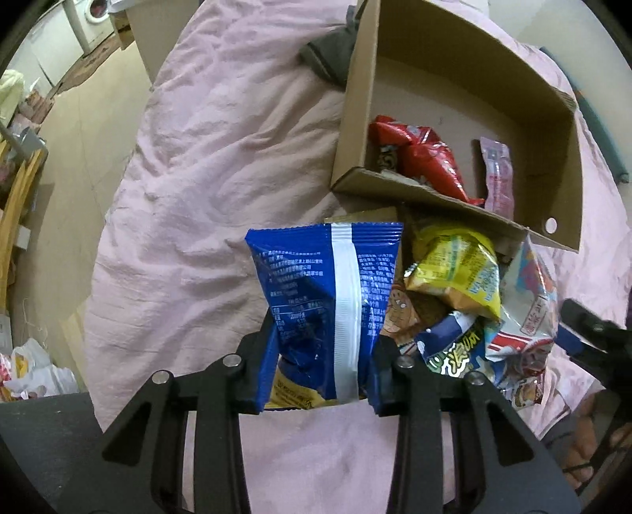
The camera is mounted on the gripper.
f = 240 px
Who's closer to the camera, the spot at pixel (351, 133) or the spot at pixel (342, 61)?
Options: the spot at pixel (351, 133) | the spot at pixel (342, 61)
the spot at pixel (351, 133)

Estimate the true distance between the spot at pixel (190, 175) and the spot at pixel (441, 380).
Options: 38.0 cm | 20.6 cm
20.6 cm

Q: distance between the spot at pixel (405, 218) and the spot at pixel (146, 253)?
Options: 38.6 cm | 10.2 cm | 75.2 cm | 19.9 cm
19.9 cm

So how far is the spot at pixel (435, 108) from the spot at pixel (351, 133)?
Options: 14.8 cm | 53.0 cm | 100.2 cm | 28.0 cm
14.8 cm

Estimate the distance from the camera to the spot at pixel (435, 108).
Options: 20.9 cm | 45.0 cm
20.9 cm

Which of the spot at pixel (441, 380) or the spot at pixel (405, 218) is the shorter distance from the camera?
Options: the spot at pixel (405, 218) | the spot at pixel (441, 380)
the spot at pixel (441, 380)

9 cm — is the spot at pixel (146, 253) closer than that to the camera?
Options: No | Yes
No

